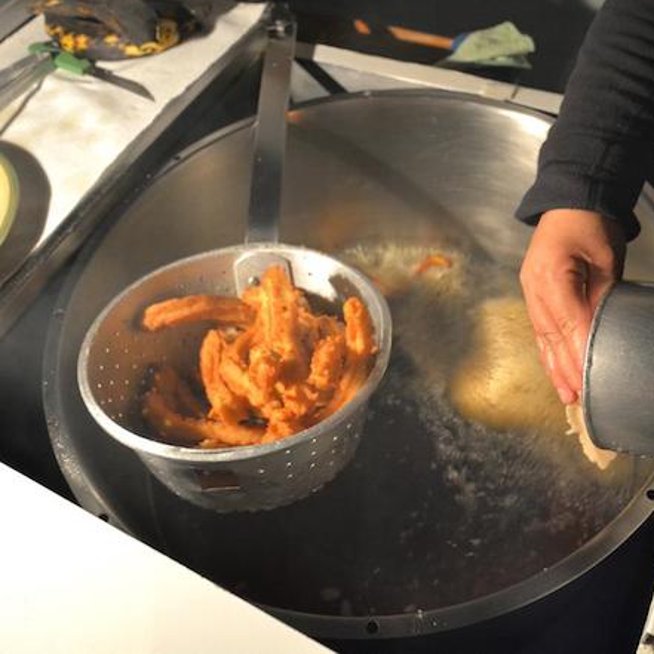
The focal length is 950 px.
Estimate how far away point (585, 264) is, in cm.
84.2
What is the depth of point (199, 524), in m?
0.919
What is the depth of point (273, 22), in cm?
117.7
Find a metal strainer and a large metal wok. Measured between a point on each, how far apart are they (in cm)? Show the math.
Metal strainer: pixel (229, 273), depth ≈ 94.3 cm
Large metal wok: pixel (414, 448), depth ≈ 97.0 cm
Gap in the image plane ≈ 25.6 cm
Depth gap = 97.0 − 94.3 = 2.7 cm
Total distance = √(gap in the image plane² + depth gap²) = √(25.6² + 2.7²) = 25.7 cm
